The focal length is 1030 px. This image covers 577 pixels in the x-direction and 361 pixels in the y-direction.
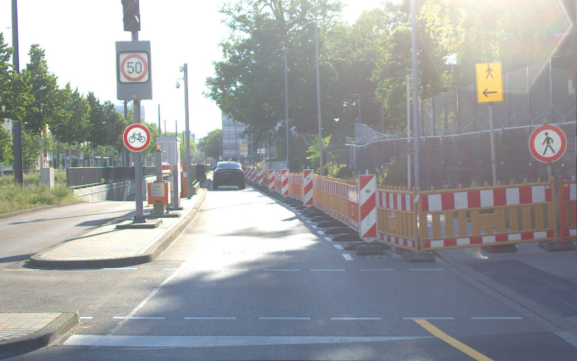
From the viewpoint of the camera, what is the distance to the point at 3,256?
56.0ft

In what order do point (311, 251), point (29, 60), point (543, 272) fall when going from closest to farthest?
1. point (543, 272)
2. point (311, 251)
3. point (29, 60)

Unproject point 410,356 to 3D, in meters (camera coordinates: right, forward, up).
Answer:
(1.00, 8.25, -1.43)

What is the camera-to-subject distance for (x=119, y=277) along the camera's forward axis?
13.7 metres

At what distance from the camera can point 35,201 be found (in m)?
34.6

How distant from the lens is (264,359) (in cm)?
810

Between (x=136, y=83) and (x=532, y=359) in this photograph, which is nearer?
(x=532, y=359)

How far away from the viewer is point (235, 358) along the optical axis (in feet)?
26.8

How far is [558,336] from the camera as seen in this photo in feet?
30.7

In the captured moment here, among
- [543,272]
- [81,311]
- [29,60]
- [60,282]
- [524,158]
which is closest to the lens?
[81,311]

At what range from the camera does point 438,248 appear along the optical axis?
51.5ft

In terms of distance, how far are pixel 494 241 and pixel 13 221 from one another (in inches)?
588

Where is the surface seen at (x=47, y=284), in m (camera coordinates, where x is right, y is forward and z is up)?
(-3.02, 13.01, -1.35)

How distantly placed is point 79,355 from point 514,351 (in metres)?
3.55

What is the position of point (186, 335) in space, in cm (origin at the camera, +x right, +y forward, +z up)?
(-89, 915, -140)

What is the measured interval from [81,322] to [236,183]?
178 ft

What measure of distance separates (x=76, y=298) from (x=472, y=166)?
66.6ft

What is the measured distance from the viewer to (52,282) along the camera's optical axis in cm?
1310

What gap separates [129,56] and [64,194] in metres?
20.0

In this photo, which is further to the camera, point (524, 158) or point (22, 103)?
point (22, 103)

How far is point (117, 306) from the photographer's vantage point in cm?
1102

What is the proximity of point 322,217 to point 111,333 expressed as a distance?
57.0 feet

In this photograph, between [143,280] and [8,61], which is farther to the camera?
[8,61]
